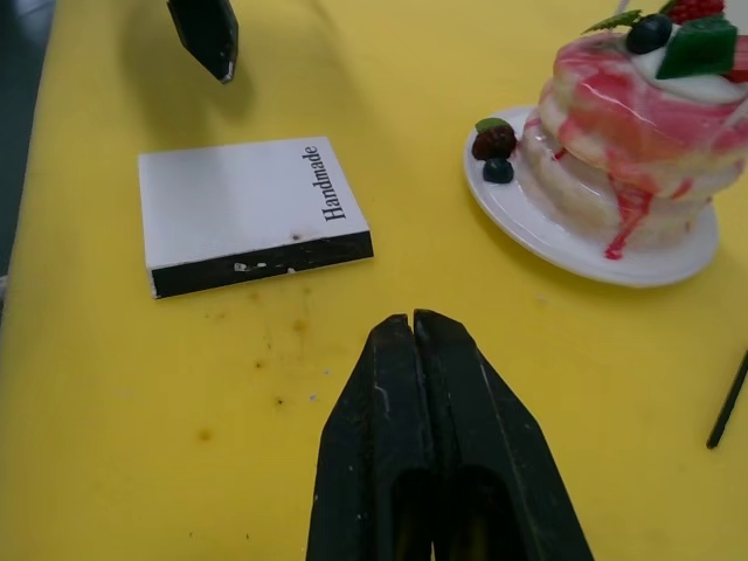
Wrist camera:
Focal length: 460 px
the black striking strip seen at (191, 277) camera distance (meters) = 0.164
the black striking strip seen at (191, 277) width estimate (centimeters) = 1.0
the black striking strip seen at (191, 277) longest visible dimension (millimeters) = 82
